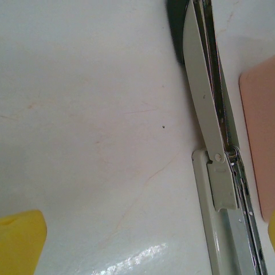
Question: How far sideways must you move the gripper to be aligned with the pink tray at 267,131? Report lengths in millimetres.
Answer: right: 106 millimetres

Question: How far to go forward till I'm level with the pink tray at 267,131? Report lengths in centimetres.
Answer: around 12.4 centimetres

